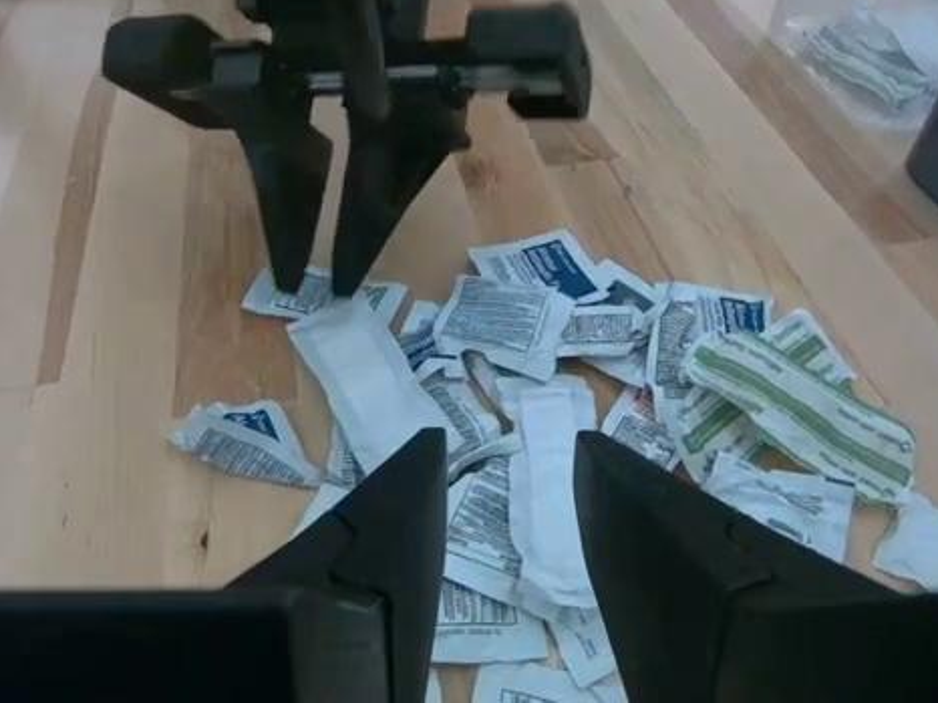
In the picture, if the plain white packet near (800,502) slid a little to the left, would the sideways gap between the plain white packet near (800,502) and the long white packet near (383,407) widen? no
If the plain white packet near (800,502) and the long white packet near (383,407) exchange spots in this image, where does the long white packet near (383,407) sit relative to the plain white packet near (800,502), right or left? right
